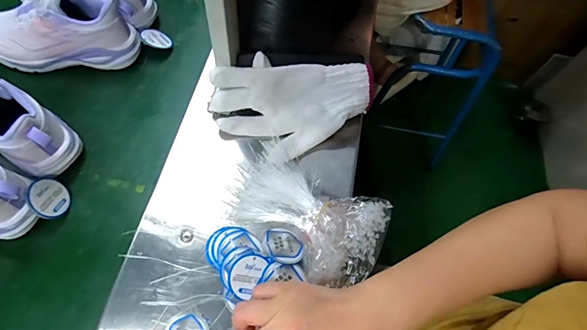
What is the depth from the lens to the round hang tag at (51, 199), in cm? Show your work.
Edges: (26, 199), (71, 199)
Real size across the view: about 5.3 cm
Size in the image = 71 - 26 = 45 px
Focal length: about 360 px
Depth = focal length * real size / size in the image = 360 * 5.3 / 45 = 42.4 cm
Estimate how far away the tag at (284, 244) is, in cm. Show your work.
Edges: (265, 244), (303, 244)
Real size across the view: about 4.3 cm
Size in the image = 303 - 265 = 38 px
Depth = focal length * real size / size in the image = 360 * 4.3 / 38 = 40.7 cm
